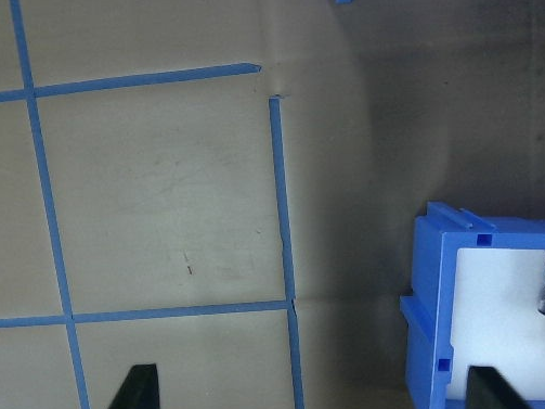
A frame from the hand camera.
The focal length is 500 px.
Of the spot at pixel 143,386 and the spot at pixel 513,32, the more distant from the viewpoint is the spot at pixel 513,32.
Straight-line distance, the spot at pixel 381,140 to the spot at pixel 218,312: 24 centimeters.
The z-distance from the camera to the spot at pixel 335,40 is 47 centimeters.
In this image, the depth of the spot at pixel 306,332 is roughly 52 centimeters.
